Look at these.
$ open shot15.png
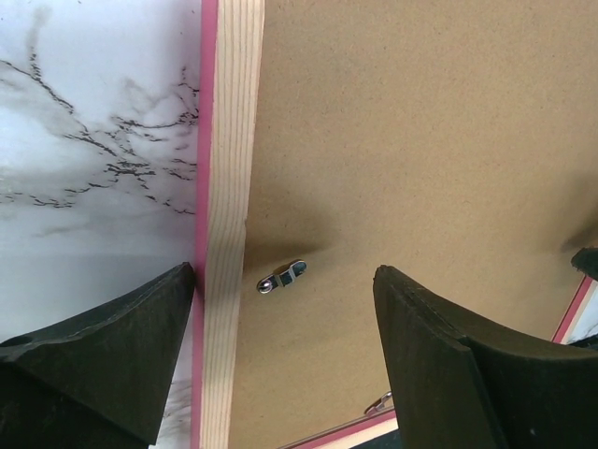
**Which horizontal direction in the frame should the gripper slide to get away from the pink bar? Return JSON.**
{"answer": "right"}

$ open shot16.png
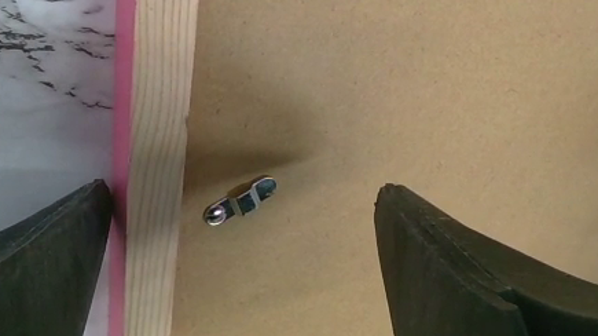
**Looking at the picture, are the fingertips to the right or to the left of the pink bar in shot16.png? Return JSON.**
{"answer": "right"}

